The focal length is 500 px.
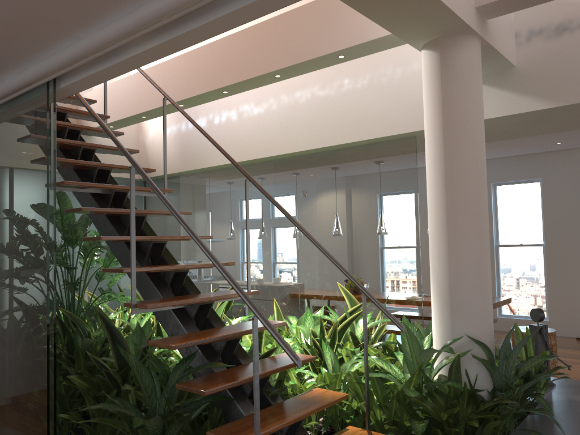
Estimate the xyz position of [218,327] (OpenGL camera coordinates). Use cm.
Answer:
(-39, -59, -270)

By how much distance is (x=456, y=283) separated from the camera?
270cm

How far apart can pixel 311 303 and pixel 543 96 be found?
2.48m

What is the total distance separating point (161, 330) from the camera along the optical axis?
3849 millimetres

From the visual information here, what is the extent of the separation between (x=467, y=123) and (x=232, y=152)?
108 inches

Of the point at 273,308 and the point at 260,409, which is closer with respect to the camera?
the point at 260,409

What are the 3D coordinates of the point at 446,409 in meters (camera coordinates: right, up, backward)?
(0.76, -0.93, -2.43)

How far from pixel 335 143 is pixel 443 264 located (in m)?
1.77

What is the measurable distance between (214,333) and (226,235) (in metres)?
2.77

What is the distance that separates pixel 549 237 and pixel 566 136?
2.55 metres

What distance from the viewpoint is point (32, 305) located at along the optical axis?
8.37 feet

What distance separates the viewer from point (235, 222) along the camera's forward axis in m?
5.15

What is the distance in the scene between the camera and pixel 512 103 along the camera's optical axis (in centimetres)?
331

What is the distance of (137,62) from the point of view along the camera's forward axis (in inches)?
87.1

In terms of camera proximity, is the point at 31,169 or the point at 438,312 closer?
the point at 31,169

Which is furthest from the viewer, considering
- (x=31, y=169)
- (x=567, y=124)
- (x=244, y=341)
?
(x=567, y=124)

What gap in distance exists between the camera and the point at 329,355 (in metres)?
3.07

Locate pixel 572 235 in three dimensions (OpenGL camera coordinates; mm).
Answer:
(4097, -258, -7274)

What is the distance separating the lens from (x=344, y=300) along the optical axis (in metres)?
4.29

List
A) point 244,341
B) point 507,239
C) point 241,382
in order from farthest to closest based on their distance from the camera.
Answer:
point 507,239, point 244,341, point 241,382

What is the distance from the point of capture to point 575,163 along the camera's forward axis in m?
7.27

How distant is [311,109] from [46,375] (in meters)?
2.92

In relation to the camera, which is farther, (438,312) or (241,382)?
(438,312)
